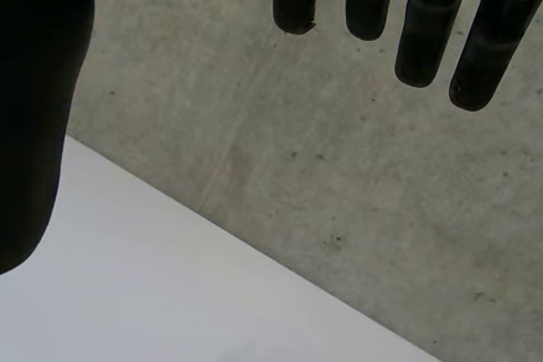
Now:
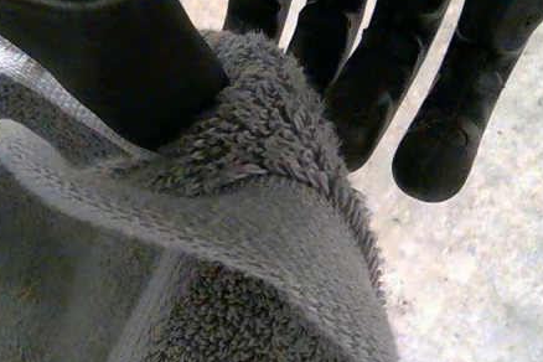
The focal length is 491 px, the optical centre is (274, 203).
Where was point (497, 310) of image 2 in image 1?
[427, 233]
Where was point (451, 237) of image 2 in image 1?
[376, 167]
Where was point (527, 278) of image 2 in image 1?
[452, 197]
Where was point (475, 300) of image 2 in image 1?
[405, 226]
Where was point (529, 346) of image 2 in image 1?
[460, 263]
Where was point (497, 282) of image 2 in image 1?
[424, 205]
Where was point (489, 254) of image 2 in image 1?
[414, 179]
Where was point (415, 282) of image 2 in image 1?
[346, 216]
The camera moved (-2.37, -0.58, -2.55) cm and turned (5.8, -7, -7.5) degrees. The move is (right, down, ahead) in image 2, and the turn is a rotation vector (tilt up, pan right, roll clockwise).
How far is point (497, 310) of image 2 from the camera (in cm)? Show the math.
In image 1: (427, 233)
Lens distortion: small
With the camera's turn undone = (427, 233) rotated by (-5.8, 7, 7.5) degrees = (489, 311)
Disparity in x = 489 - 497 = -8 px, too small to triangulate
Estimated depth ≈ 64.7 cm
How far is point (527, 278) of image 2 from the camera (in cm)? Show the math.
In image 1: (452, 197)
Lens distortion: small
With the camera's turn undone = (452, 197) rotated by (-5.8, 7, 7.5) degrees = (521, 277)
Disparity in x = 521 - 527 = -6 px, too small to triangulate
Estimated depth ≈ 63.2 cm
